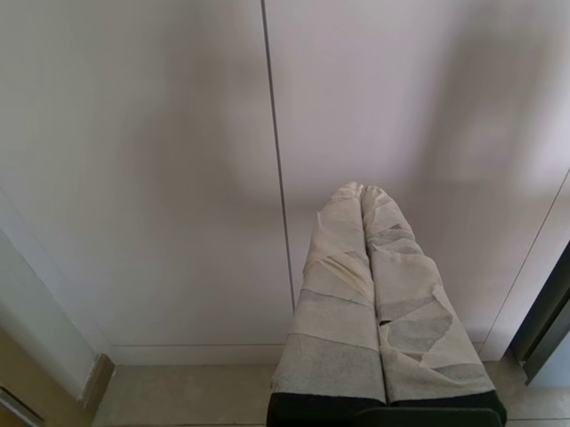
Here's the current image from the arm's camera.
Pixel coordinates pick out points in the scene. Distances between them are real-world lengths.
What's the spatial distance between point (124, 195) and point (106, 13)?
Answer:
292 millimeters
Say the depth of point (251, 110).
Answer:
617 millimeters
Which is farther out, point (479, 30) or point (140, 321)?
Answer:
point (140, 321)
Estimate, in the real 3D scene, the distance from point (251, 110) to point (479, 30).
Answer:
313 millimeters
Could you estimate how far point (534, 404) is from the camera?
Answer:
1015 millimeters
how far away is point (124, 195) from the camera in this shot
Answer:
733 millimeters
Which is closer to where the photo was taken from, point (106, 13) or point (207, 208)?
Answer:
point (106, 13)
